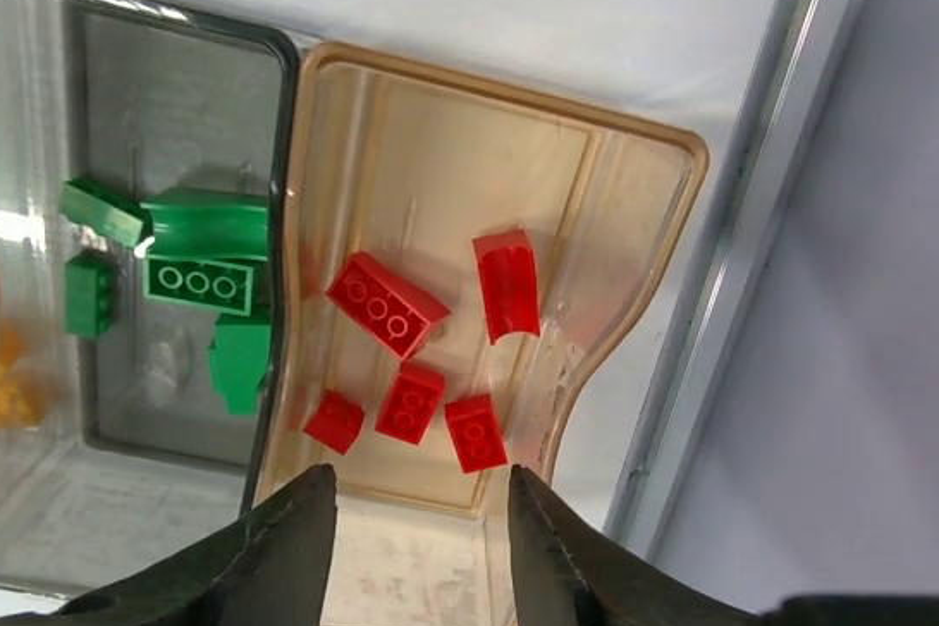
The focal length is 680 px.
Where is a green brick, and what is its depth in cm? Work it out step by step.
Pixel: (95, 207)
Endpoints: (63, 191), (149, 234)
Apparent size = sqrt((149 - 63)^2 + (234 - 191)^2) = 96 px
Physical size ≈ 2.6 cm
Distance = focal length * physical size / apparent size = 680 * 2.6 / 96 = 18.4 cm
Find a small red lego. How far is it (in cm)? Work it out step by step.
Pixel: (470, 417)
Endpoints: (465, 399), (485, 469)
Apparent size = sqrt((485 - 465)^2 + (469 - 399)^2) = 73 px
Physical size ≈ 2.5 cm
Distance = focal length * physical size / apparent size = 680 * 2.5 / 73 = 23.3 cm
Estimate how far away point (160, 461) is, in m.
0.246
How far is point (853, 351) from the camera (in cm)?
19.2
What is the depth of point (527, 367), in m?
0.225
